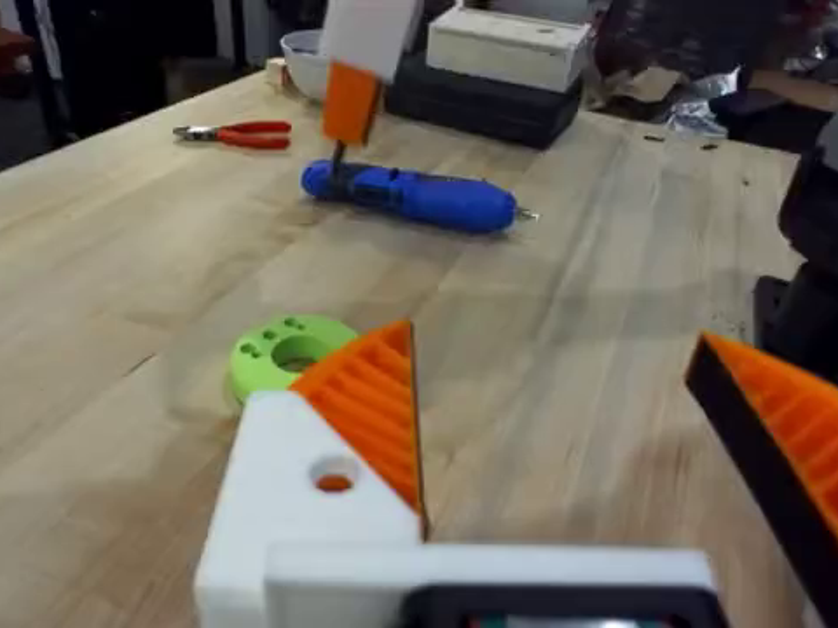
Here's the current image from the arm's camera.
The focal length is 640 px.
the green disc depth value: 16.3 inches.
the white bowl depth value: 30.7 inches.
the blue screwdriver span: 9.1 inches.
